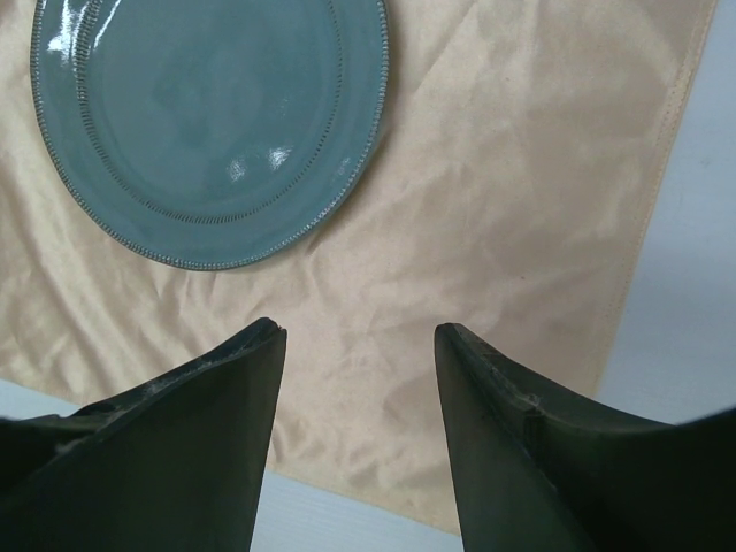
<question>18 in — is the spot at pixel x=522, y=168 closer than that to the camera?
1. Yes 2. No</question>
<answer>1.</answer>
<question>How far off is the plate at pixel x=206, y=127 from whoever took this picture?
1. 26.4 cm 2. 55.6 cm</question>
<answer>1.</answer>
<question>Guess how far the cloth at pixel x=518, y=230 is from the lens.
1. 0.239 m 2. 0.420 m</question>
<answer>1.</answer>
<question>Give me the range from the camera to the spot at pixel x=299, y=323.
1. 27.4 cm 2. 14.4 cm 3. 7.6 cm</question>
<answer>1.</answer>
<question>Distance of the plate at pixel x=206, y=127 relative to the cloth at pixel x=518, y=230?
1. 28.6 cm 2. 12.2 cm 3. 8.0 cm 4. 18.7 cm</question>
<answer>4.</answer>
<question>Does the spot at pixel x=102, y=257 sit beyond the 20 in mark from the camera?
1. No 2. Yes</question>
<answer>1.</answer>
